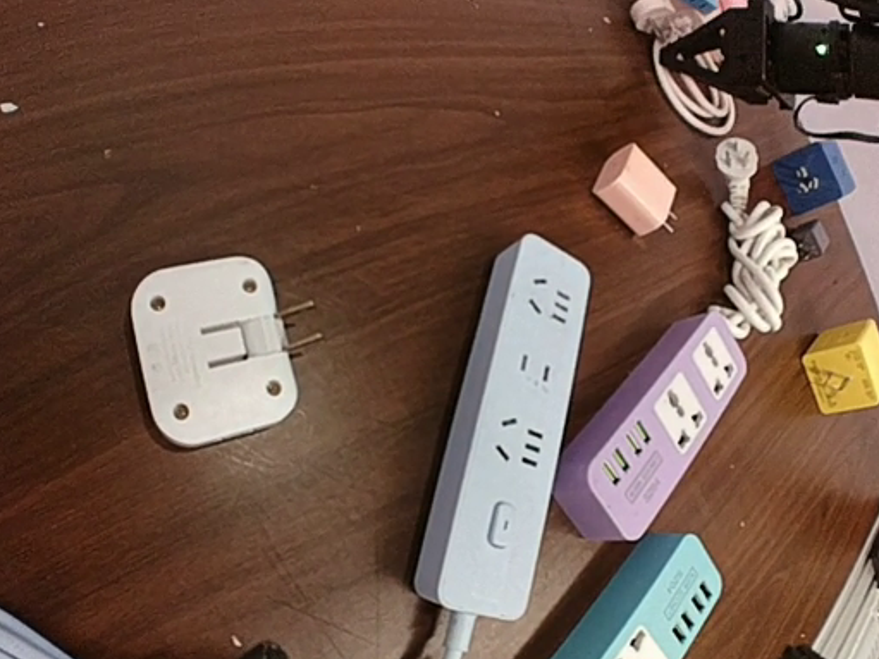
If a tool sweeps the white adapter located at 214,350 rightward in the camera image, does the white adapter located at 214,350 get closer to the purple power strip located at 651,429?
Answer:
Yes.
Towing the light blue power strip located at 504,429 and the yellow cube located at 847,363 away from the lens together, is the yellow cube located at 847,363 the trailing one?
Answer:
No.
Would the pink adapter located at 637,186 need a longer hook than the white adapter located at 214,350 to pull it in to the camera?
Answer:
Yes.
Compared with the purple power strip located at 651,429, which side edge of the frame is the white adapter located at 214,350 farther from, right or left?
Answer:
Right.
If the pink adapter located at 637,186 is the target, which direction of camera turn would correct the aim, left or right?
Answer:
Right.
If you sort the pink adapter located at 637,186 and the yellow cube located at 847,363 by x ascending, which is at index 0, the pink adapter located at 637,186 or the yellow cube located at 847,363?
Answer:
The pink adapter.
